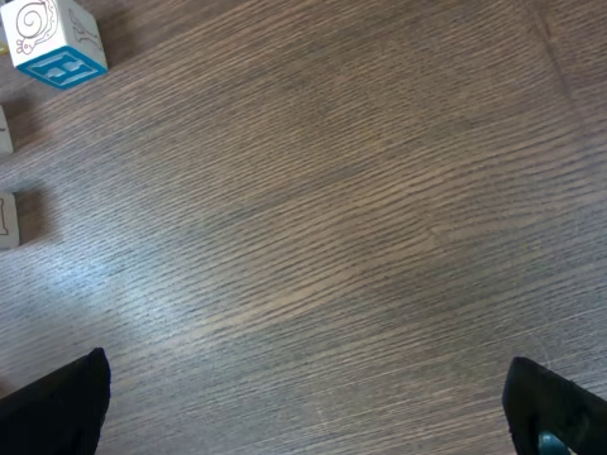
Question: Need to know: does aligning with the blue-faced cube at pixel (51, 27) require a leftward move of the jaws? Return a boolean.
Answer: True

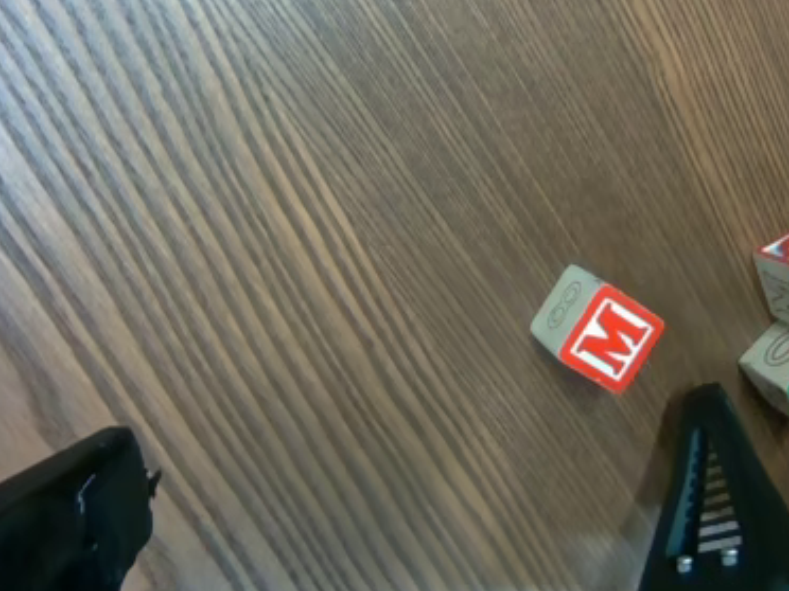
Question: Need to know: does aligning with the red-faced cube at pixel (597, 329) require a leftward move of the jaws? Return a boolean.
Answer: False

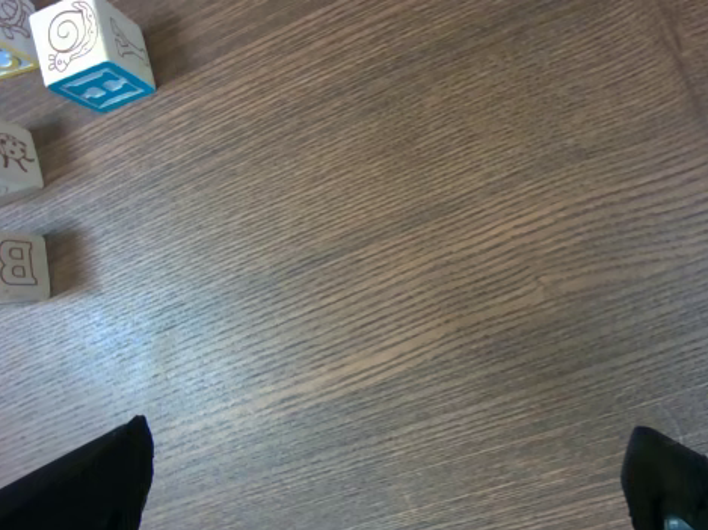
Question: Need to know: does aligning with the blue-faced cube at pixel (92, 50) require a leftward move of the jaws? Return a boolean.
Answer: True

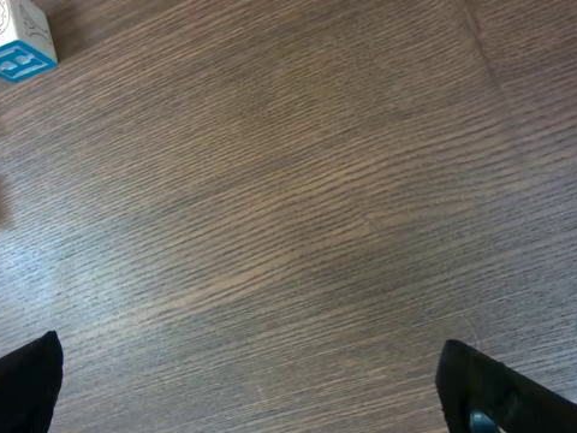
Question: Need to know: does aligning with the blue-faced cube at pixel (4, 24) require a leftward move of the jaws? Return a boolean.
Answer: True

